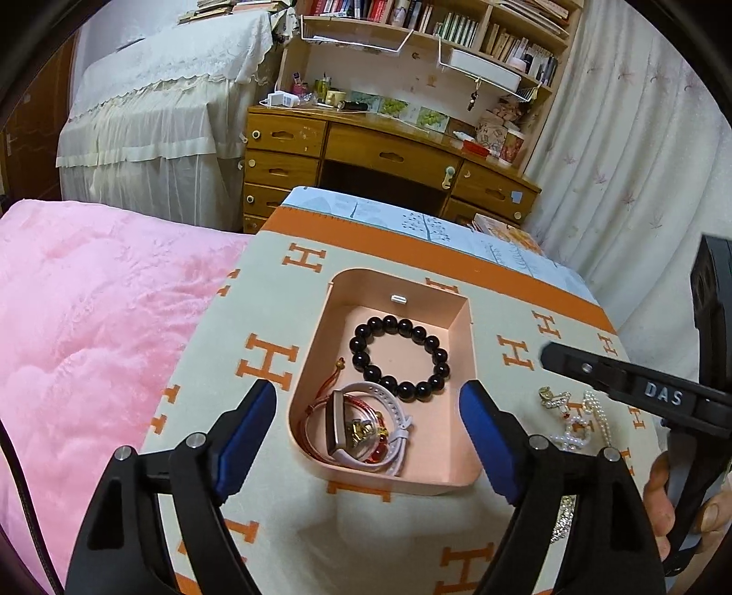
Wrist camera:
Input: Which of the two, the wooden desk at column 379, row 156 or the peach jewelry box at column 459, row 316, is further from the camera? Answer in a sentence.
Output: The wooden desk is the more distant one.
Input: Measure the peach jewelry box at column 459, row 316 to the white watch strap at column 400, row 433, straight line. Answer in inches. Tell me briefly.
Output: Roughly 5.4 inches.
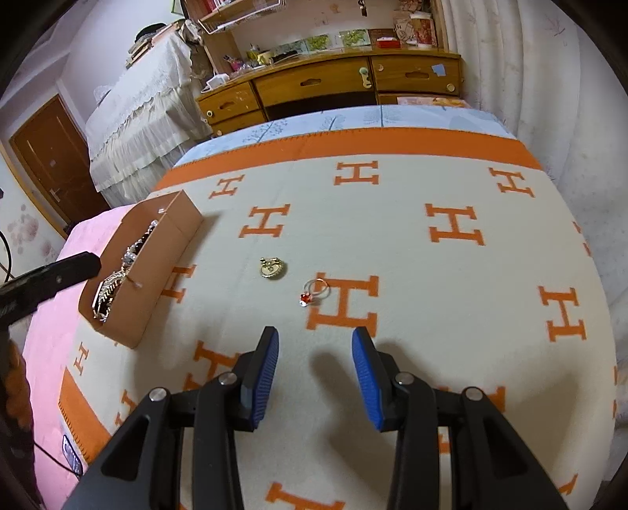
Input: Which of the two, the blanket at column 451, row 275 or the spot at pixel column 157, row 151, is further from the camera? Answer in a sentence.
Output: The spot at pixel column 157, row 151 is the more distant one.
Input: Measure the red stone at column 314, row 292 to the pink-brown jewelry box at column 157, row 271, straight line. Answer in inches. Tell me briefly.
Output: Roughly 6.5 inches.
